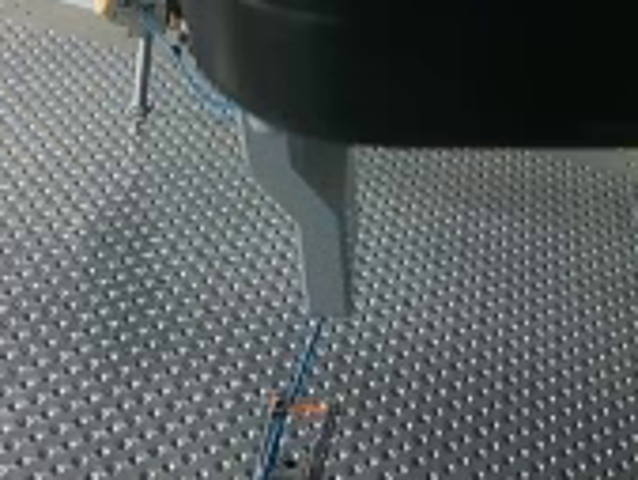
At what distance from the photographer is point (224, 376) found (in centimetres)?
76.9

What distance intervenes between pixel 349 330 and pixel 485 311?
0.12 m

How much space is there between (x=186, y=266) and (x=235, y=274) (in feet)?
0.12

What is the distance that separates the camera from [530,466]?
75.1cm

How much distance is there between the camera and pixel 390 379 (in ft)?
2.61

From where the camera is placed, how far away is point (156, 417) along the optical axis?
0.73 metres

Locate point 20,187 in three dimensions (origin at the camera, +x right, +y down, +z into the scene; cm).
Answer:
(-22.5, -4.0, 89.5)

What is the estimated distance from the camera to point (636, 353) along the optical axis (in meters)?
0.87

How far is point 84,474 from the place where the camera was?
68.4 cm

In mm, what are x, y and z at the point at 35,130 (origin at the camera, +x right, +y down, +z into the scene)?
(-230, -89, 961)

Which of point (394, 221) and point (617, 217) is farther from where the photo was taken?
point (617, 217)

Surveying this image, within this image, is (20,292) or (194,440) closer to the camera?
(194,440)

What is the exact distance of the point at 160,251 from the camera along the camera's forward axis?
863 millimetres

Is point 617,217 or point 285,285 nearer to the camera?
point 285,285

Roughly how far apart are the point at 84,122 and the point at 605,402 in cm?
48.7

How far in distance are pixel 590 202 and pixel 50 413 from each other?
53.6 centimetres

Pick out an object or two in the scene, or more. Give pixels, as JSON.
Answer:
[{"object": "small clip", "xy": [292, 451]}]

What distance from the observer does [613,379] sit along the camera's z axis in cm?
83.6
